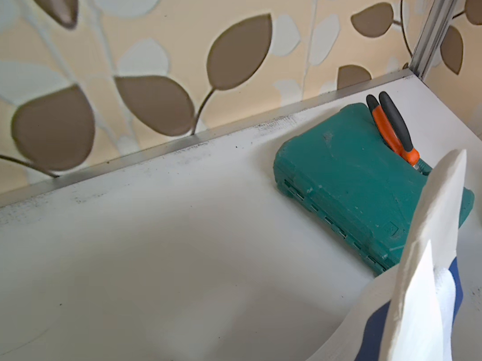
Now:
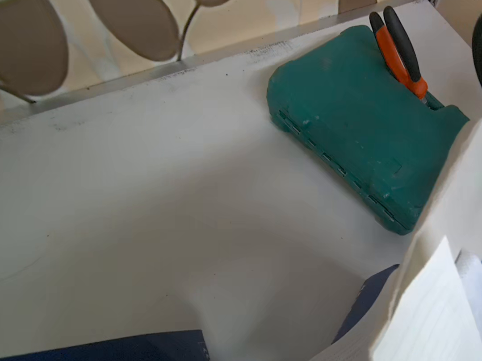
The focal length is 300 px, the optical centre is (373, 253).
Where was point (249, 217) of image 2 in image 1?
[253, 279]
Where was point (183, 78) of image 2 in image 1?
[196, 151]
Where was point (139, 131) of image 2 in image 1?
[153, 201]
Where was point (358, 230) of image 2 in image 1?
[358, 288]
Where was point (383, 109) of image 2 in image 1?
[380, 176]
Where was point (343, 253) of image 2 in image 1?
[344, 312]
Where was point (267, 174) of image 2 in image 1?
[271, 237]
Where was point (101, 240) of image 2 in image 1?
[111, 307]
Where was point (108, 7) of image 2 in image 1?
[134, 96]
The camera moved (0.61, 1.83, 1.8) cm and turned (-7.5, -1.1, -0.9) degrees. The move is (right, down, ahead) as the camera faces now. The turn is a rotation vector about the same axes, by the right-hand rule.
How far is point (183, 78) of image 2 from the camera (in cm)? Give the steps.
Same point in image 1: (196, 151)
Lens distortion: small, but non-square pixels can throw off triangulation
Depth ≈ 37.0 cm
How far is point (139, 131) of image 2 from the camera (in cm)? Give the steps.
Same point in image 1: (153, 201)
Lens distortion: small, but non-square pixels can throw off triangulation
Depth ≈ 33.1 cm
